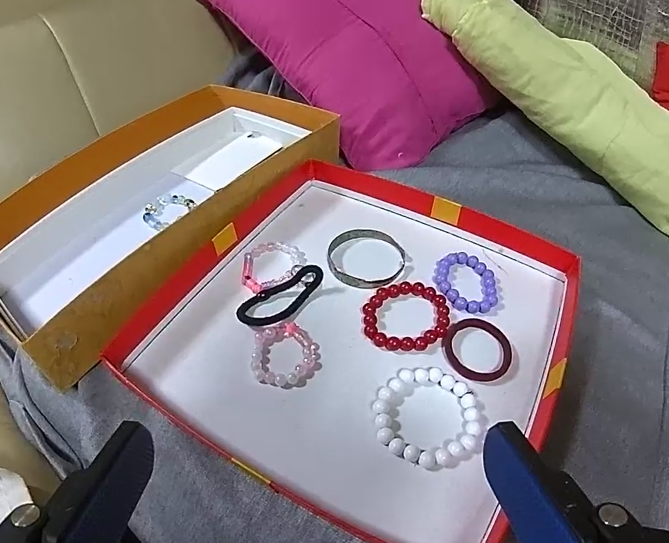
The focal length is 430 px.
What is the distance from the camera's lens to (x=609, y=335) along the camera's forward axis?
29.8 cm

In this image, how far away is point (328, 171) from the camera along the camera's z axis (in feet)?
1.308

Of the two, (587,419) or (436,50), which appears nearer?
(587,419)

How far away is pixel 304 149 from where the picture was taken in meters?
0.395

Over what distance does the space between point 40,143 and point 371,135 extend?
367 millimetres

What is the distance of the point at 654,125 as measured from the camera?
0.431 metres

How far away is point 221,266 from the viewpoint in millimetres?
334

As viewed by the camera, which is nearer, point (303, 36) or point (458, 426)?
point (458, 426)

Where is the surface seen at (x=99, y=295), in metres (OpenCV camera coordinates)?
(-0.156, 0.014, 0.255)

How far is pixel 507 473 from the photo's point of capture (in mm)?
89

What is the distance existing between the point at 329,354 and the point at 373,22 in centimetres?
40.7

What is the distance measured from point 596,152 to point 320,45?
1.138 ft

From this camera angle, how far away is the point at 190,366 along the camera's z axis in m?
0.272

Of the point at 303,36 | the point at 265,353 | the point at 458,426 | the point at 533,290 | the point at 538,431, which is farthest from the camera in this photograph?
the point at 303,36

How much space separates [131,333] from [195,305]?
2.16 inches

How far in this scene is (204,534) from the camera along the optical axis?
0.685 ft

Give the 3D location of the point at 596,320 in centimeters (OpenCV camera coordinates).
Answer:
(21.9, 3.6, 31.0)

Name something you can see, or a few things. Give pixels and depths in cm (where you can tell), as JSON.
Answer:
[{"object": "orange box", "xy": [64, 345], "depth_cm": 23.9}, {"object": "silver bangle", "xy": [364, 257]}, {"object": "lime-green cloth", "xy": [665, 177], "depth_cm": 39.5}, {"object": "black hair tie", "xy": [277, 297]}, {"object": "magenta cushion", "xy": [357, 51], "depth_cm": 44.8}, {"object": "dark red bangle", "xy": [480, 352]}]
